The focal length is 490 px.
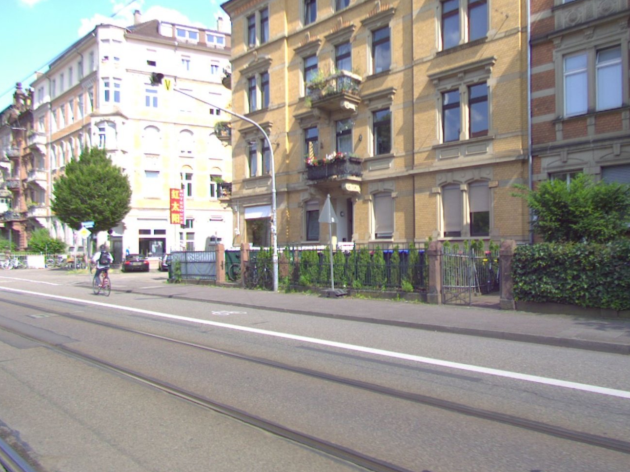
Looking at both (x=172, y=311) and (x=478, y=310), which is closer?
(x=478, y=310)

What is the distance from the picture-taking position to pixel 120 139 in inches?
1697

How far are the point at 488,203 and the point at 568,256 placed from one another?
26.6 ft

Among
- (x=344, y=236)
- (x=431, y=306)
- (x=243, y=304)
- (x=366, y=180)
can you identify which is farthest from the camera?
(x=344, y=236)

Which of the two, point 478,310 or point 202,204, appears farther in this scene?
point 202,204

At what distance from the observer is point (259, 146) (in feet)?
91.1

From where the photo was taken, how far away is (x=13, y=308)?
15.0m

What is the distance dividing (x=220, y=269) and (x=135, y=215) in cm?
2735

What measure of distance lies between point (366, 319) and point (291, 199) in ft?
51.6

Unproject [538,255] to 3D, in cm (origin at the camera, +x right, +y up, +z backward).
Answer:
(479, -42, -1003)

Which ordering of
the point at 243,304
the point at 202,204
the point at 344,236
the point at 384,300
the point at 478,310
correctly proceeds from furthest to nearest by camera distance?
the point at 202,204, the point at 344,236, the point at 243,304, the point at 384,300, the point at 478,310

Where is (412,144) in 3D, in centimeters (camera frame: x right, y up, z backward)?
(408, 370, -1998)

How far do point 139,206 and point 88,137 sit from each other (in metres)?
8.37

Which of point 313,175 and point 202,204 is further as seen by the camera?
point 202,204

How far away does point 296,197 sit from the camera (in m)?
25.5

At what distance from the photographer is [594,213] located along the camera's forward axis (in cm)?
1137

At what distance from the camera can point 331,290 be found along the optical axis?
589 inches

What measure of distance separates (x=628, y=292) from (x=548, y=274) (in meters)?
1.57

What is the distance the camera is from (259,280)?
1803 centimetres

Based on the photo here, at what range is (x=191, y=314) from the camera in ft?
41.6

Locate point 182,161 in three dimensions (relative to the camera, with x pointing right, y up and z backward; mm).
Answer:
(-11815, 6588, -45601)

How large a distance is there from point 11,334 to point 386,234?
14518mm

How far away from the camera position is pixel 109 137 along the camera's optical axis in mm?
43357
